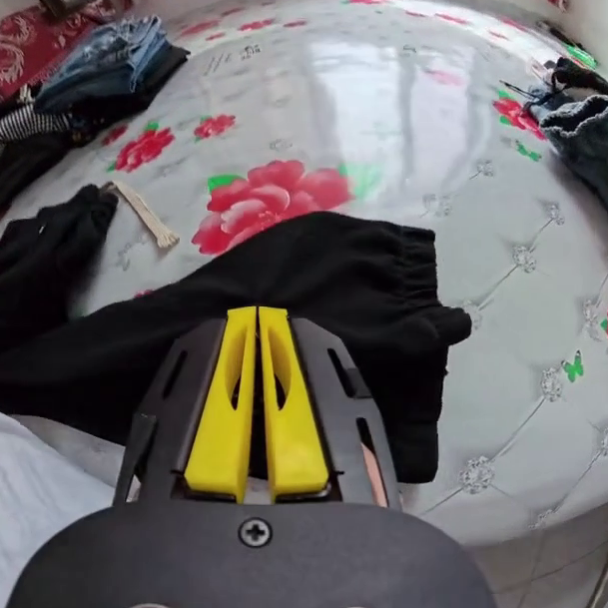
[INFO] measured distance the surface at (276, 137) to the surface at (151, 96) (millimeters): 665
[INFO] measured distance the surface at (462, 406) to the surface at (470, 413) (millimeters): 15
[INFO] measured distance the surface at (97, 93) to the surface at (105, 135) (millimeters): 165
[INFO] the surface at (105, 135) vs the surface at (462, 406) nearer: surface at (462, 406)
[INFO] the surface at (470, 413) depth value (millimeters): 310
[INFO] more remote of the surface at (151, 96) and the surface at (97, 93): surface at (151, 96)
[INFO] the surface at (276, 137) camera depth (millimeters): 556
